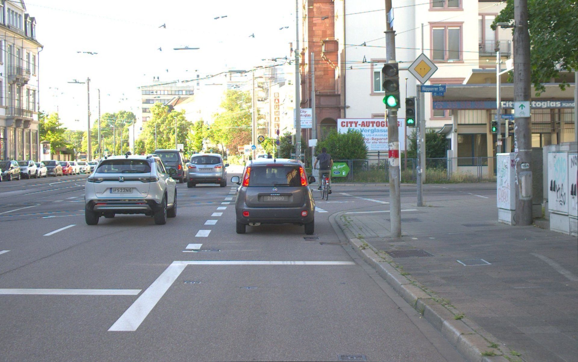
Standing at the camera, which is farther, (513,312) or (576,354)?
(513,312)

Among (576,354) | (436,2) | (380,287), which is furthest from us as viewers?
(436,2)

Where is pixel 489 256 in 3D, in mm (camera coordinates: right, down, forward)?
(2944, 1148, 15040)

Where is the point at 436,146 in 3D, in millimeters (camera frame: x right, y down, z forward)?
(9590, -1945, 66055)

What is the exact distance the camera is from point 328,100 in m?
72.7

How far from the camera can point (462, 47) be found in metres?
72.0

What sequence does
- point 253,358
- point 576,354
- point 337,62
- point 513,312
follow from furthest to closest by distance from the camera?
point 337,62
point 513,312
point 253,358
point 576,354

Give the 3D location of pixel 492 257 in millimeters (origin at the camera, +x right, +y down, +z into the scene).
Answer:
(2979, 1148, 14951)

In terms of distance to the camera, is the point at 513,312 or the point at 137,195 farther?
the point at 137,195

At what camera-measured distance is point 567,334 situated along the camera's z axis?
846 centimetres

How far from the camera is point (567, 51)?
19.3 meters

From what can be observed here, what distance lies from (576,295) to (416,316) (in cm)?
177

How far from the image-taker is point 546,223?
1957 centimetres

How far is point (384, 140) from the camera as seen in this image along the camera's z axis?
65.3 meters

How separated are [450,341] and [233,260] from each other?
7443 mm

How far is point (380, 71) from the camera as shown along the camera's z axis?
237ft

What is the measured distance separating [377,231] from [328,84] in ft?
189

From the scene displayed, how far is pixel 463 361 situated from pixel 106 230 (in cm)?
1455

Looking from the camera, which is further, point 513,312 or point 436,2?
point 436,2

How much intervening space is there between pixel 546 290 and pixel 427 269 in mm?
2693

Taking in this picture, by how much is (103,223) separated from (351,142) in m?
33.8

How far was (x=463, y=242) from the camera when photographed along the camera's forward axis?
17351 mm

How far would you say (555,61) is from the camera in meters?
20.0
